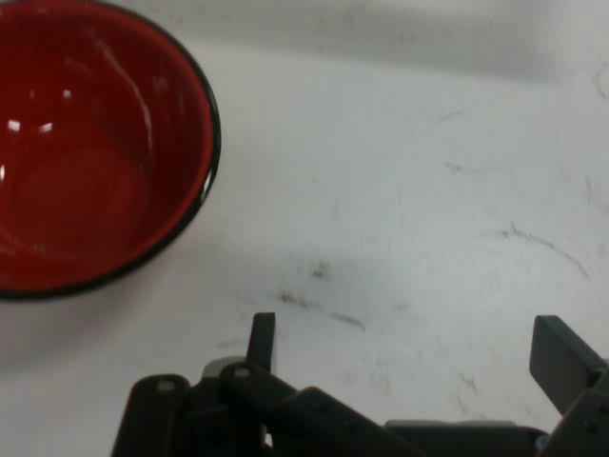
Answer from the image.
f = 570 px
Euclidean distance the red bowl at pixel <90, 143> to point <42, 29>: 6.0 cm
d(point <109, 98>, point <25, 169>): 5.8 cm
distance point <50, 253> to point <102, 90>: 8.9 cm
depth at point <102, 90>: 30.5 cm
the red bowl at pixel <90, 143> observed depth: 31.3 cm
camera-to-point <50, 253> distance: 29.0 cm
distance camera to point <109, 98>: 30.7 cm
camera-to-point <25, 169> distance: 30.5 cm
